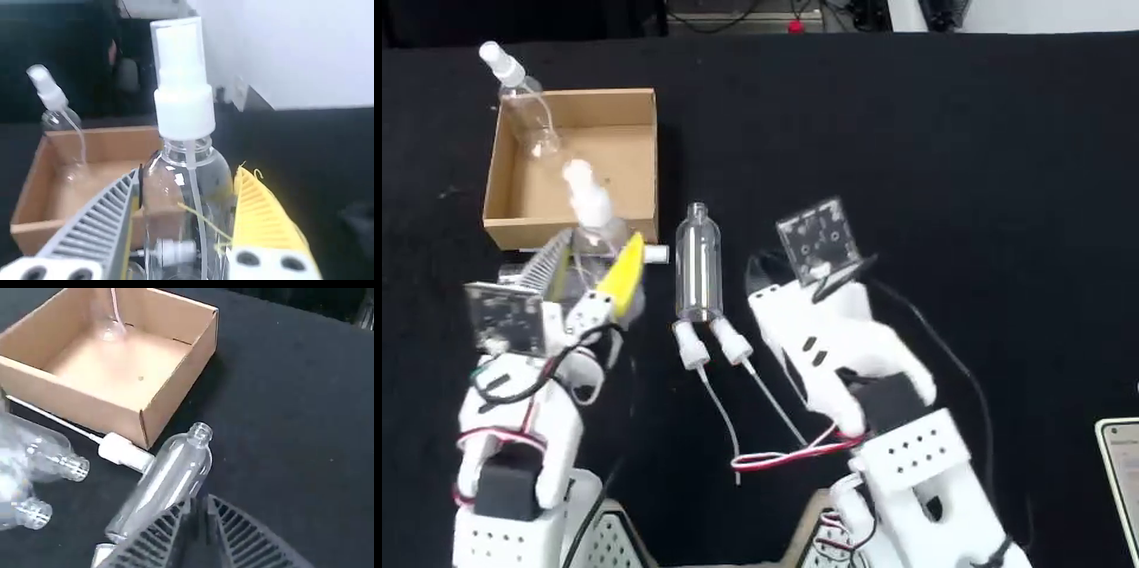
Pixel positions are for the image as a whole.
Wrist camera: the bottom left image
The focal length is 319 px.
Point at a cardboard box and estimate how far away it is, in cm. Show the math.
Location: (169, 394)
Edges: (19, 320), (193, 382)
Size in the image = √((193 - 19)² + (382 - 320)²) = 185 px
True size ≈ 15.1 cm
Depth = focal length × true size / size in the image = 319 × 15.1 / 185 = 26.0 cm
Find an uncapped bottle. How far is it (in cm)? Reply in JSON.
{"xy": [166, 479], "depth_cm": 21.6}
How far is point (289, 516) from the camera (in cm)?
24.0
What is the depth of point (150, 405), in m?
0.222
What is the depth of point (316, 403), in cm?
29.8
